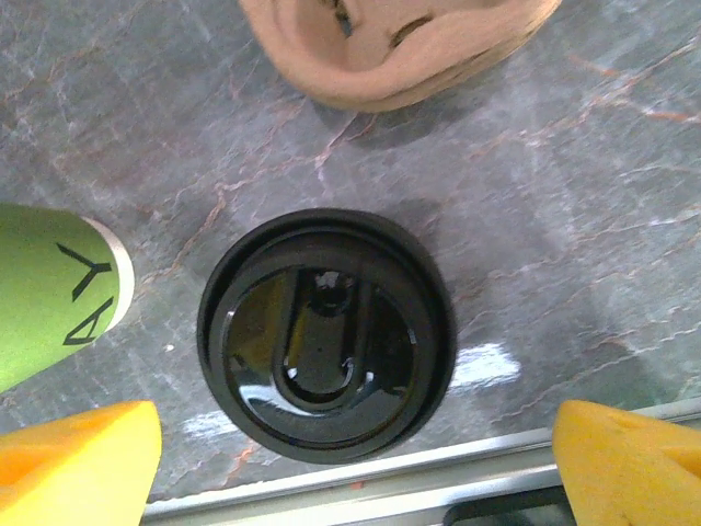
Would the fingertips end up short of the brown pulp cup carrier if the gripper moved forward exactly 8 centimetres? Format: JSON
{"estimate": true}
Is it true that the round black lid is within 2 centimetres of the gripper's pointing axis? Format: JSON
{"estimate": true}
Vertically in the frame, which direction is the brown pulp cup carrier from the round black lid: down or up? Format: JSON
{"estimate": "up"}
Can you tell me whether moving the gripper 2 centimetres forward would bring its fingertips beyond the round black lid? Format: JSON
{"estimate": false}
